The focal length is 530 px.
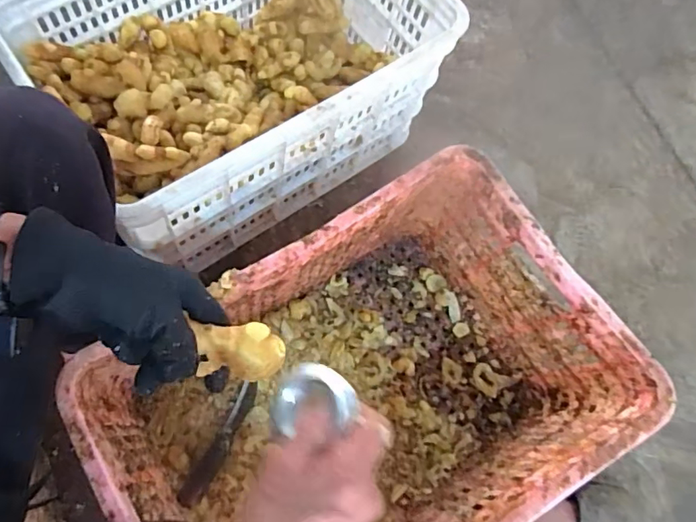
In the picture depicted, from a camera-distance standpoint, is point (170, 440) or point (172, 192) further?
point (170, 440)

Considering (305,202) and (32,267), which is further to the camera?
(305,202)

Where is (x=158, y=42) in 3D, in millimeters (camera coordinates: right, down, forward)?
(-280, -320, 729)

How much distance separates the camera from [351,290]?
82.1cm

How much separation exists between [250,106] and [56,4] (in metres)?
0.291

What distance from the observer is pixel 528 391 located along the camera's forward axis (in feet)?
2.573

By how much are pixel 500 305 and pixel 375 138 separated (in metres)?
0.316

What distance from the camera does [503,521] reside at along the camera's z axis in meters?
0.512

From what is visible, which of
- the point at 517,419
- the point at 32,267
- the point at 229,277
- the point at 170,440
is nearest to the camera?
the point at 32,267

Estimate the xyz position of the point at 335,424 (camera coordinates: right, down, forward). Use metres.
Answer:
(-0.011, 0.108, 0.356)

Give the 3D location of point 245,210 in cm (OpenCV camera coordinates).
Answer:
(-15.0, -7.4, 73.8)

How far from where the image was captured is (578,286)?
59.7cm

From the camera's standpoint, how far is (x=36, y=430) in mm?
437

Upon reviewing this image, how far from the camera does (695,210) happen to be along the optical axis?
38.25 inches

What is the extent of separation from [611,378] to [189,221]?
525mm

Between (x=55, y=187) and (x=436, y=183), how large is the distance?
46.2 centimetres

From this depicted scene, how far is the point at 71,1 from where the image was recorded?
25.45 inches

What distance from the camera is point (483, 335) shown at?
32.37 inches

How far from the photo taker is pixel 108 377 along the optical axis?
56.7cm

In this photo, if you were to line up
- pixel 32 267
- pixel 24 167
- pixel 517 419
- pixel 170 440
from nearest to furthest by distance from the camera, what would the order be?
pixel 32 267 → pixel 24 167 → pixel 170 440 → pixel 517 419

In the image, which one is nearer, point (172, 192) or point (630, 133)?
point (172, 192)

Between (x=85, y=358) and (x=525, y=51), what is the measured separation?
0.928 m

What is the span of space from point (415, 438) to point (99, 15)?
74.4 centimetres
